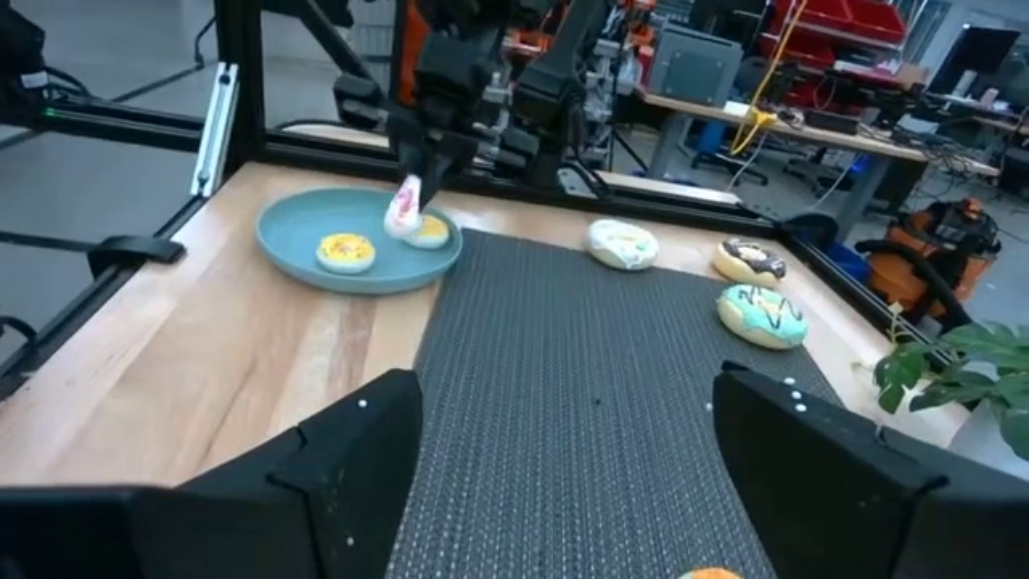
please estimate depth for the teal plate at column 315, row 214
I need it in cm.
approx. 51.7 centimetres
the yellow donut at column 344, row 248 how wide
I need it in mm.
approx. 46 millimetres
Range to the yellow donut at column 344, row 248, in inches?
approx. 17.7 inches
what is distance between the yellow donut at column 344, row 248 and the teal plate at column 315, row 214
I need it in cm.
approx. 9.3 centimetres
